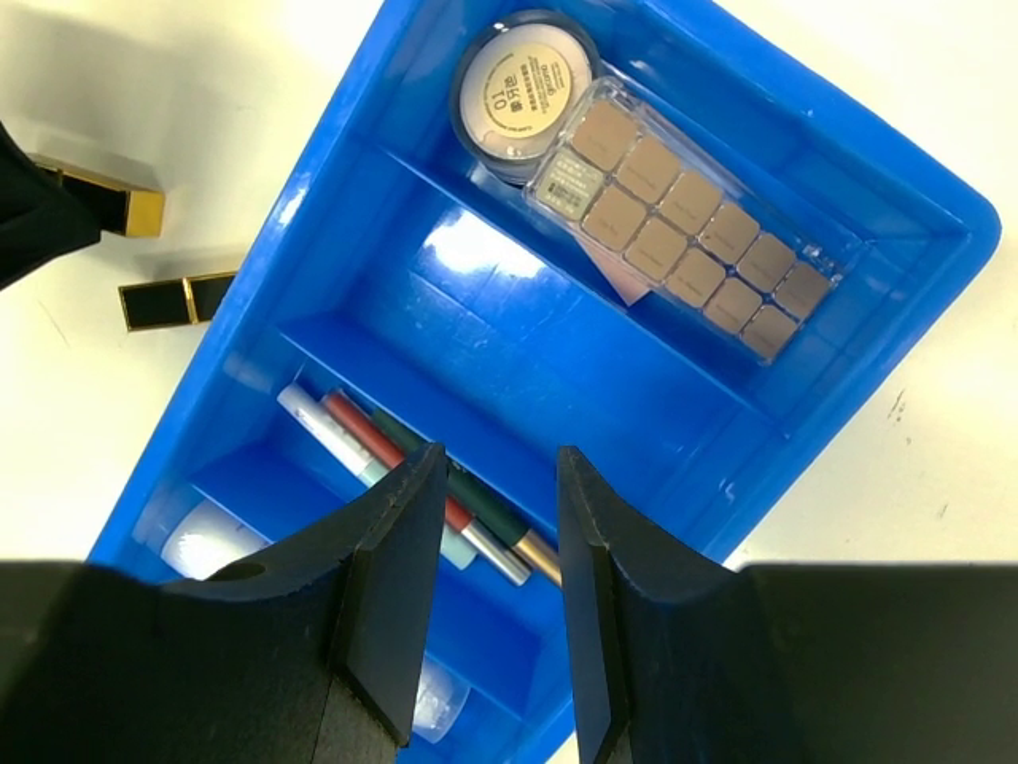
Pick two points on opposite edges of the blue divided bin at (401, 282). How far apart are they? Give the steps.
Actual span ≈ 19.6 cm
Edge pixels: (272, 211), (784, 488)
Span in the image = √((784 - 272)² + (488 - 211)²) = 582 px
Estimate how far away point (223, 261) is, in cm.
30.9
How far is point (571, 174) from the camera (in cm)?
22.2
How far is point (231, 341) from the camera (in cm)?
22.5
